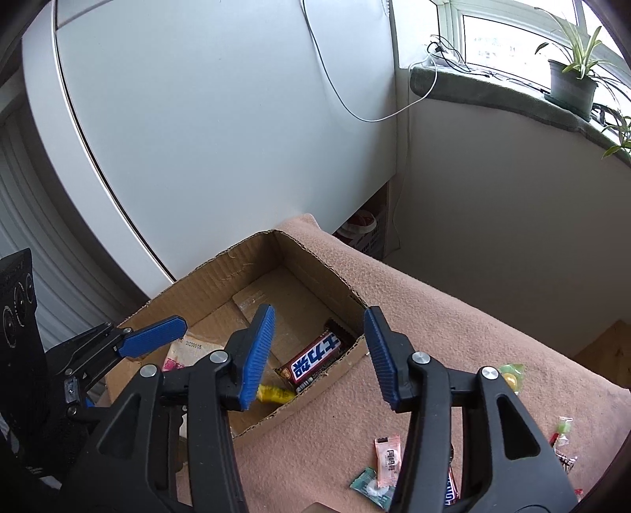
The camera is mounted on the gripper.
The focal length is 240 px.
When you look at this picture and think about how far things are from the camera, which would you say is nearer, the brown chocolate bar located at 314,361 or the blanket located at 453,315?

brown chocolate bar

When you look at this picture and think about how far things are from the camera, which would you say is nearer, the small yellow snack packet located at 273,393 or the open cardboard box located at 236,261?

small yellow snack packet

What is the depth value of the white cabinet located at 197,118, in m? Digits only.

0.22

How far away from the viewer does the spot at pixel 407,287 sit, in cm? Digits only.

26

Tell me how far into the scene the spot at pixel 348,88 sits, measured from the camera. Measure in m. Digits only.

0.38

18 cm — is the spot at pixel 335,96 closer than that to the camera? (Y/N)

N

